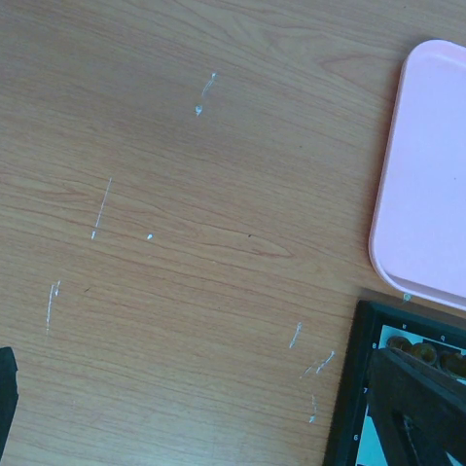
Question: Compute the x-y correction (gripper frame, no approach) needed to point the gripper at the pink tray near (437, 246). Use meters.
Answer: Right: 0.197 m; down: 0.065 m

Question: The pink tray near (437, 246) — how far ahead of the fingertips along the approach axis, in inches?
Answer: ~7.9 in

